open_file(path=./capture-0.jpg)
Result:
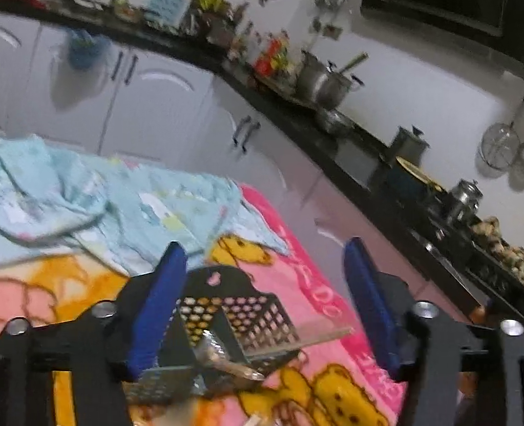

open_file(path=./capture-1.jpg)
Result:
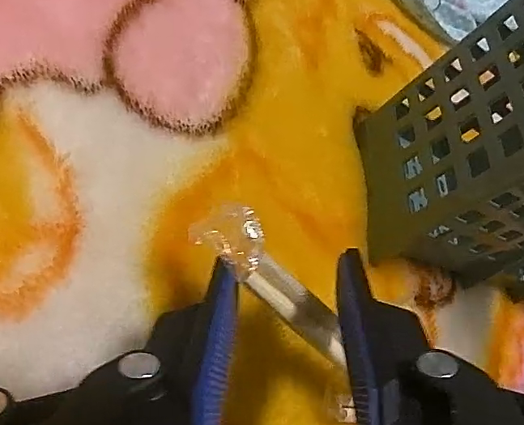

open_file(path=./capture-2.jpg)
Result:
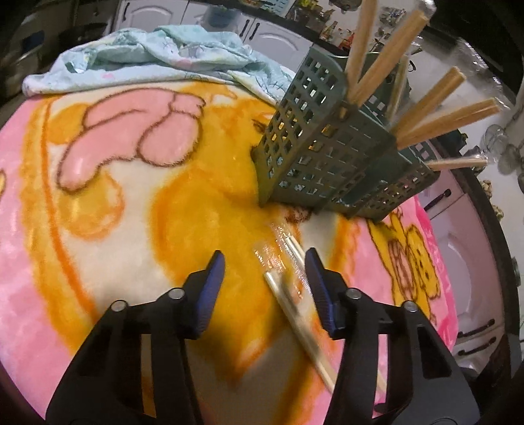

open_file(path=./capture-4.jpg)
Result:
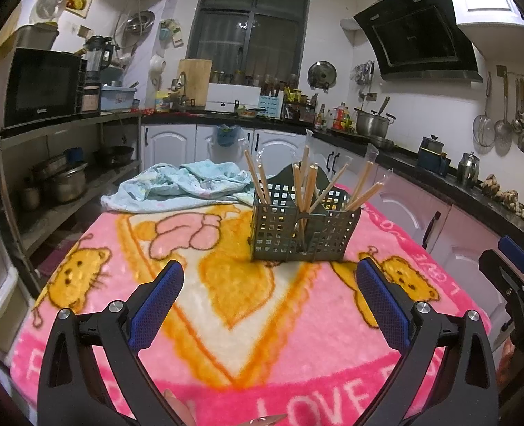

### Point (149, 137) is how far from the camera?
It's roughly 131.9 cm from the lens.

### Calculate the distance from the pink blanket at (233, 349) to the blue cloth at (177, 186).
~42.8 cm

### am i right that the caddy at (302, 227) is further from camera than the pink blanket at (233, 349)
Yes.

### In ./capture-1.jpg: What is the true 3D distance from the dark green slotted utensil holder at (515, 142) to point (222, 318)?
Around 10.8 cm.

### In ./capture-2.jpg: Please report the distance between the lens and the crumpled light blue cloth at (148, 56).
20.6 cm or so.

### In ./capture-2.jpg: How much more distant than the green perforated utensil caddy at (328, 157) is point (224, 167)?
It's 4.1 cm farther away.

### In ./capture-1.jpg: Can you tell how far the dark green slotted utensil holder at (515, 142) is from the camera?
About 14.4 cm.

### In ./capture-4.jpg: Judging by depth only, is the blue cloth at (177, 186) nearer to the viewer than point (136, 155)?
Yes.

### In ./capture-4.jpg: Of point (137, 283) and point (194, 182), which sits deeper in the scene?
Point (194, 182), I'd say.

